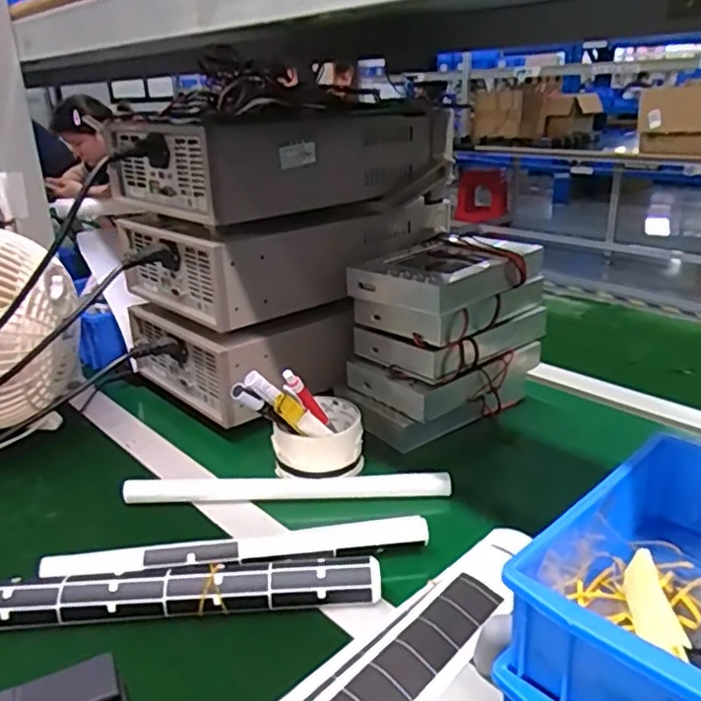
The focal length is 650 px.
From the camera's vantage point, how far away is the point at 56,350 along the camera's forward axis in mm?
665

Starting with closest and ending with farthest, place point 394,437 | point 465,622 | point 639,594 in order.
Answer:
point 639,594 → point 465,622 → point 394,437

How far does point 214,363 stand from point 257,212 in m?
0.166

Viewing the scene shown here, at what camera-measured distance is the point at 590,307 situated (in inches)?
42.82

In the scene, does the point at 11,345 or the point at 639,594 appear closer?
the point at 639,594

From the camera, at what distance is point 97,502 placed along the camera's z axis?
0.589m

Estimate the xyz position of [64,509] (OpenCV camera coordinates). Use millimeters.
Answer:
(-257, 143, 582)

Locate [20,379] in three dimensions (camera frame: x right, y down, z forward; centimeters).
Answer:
(-31.7, 2.8, 62.3)

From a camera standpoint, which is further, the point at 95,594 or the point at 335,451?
the point at 335,451

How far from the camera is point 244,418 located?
0.700m

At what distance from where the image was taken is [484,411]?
2.371 feet

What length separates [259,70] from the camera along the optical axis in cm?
79.1

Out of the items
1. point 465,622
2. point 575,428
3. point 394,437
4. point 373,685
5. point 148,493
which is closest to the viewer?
point 373,685

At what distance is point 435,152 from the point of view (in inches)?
30.90

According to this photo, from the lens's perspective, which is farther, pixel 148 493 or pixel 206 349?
pixel 206 349

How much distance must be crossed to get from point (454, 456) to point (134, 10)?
520 mm

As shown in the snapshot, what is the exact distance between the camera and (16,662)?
0.427 meters

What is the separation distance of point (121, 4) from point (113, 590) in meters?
0.462

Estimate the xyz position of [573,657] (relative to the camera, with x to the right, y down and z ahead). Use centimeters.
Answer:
(10.4, 14.3, 30.2)

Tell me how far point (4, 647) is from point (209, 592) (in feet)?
0.461

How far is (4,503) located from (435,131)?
0.606 meters

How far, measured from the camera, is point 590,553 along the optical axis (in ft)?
1.322

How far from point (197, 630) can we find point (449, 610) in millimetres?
175
